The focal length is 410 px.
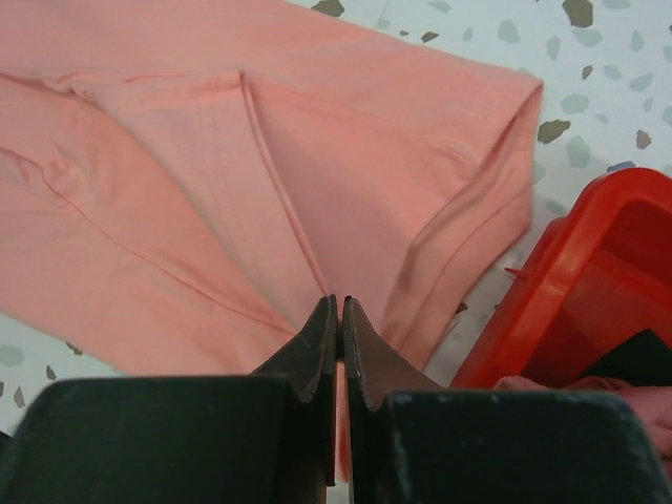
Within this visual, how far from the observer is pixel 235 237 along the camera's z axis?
0.751 ft

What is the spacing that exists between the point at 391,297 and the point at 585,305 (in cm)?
11.5

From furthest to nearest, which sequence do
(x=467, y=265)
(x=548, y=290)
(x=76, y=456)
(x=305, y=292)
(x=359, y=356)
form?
1. (x=467, y=265)
2. (x=305, y=292)
3. (x=548, y=290)
4. (x=359, y=356)
5. (x=76, y=456)

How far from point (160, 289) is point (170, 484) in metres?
0.26

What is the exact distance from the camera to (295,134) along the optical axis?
24.2 cm

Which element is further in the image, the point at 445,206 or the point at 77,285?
the point at 77,285

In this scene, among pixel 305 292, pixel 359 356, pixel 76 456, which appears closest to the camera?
pixel 76 456

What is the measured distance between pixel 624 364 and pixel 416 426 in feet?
0.70

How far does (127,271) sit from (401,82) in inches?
8.15

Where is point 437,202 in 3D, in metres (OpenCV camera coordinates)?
(0.054, -0.033, 0.239)

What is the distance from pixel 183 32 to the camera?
0.25 metres

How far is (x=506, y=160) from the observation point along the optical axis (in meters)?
0.24

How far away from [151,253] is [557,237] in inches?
9.08

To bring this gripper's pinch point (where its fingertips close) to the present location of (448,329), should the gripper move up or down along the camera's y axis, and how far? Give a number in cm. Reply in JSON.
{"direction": "down", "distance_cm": 2.5}

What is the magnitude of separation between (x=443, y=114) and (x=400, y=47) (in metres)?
0.05

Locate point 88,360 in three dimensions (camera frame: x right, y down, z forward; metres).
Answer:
(-0.168, 0.067, 0.268)

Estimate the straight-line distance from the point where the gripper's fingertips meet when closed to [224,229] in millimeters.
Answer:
109

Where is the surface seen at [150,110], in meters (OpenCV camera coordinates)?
(-0.112, -0.086, 0.237)

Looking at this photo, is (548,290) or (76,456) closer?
(76,456)

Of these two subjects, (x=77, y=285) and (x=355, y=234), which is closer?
(x=355, y=234)

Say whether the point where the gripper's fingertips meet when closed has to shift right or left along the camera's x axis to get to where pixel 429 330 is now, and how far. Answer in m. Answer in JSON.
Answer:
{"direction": "right", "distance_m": 0.053}

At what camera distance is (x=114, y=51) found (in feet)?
0.83

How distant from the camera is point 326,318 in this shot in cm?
11.8

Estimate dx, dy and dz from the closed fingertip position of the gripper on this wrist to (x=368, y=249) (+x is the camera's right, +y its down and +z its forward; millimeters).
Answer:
(15, -23, 94)

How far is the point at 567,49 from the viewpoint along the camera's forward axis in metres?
0.24

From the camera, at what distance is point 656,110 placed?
0.782 feet

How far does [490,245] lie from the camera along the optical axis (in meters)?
0.25
